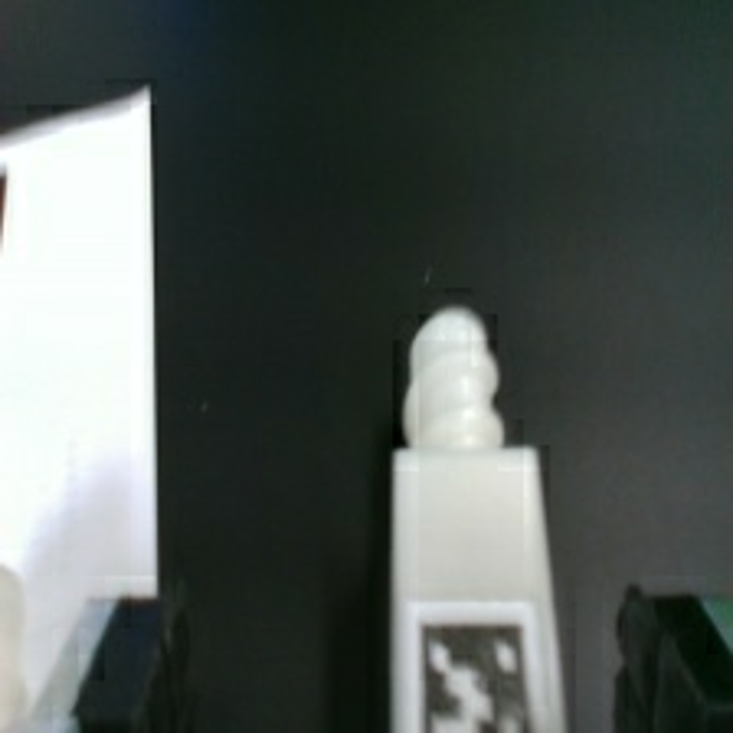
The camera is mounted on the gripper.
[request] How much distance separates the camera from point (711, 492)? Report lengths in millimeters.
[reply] 139
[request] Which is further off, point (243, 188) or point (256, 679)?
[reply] point (243, 188)
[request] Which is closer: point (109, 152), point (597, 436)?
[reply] point (597, 436)
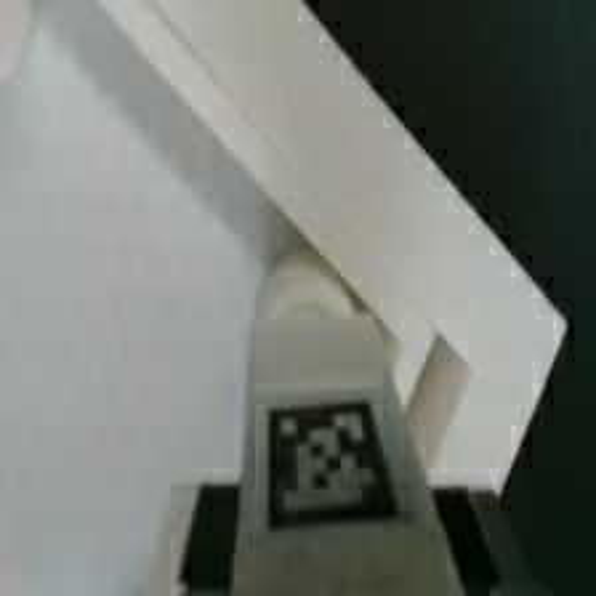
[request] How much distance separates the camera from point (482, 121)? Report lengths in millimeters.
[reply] 134
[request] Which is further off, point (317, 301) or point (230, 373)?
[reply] point (230, 373)
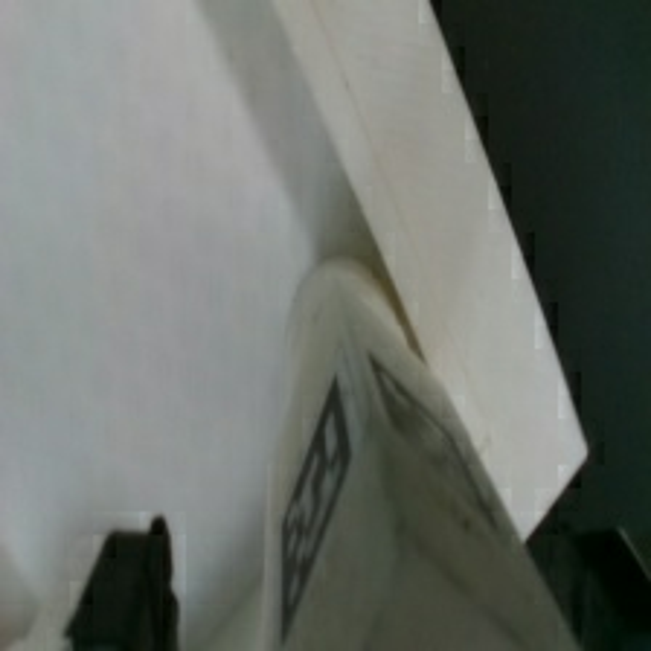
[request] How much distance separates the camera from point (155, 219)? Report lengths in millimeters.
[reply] 128
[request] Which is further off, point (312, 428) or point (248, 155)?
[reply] point (248, 155)
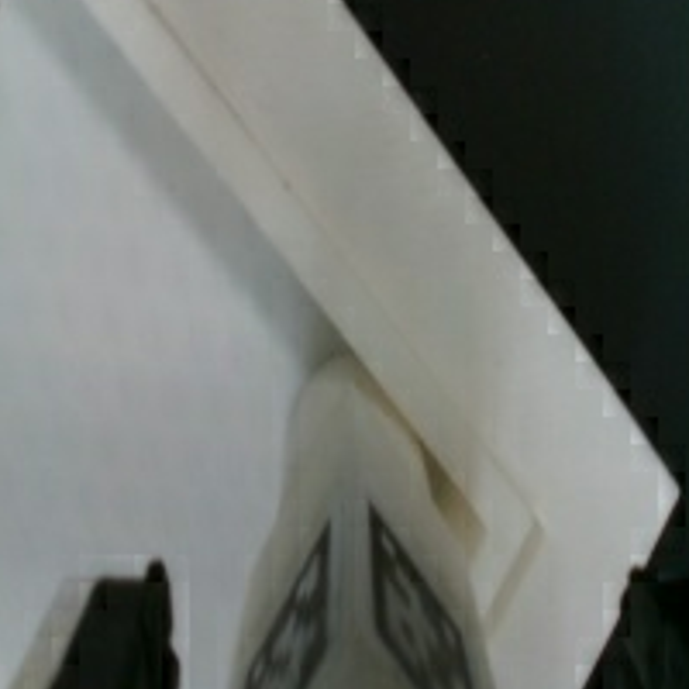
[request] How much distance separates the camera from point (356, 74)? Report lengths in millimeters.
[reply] 96
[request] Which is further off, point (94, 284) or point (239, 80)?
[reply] point (94, 284)
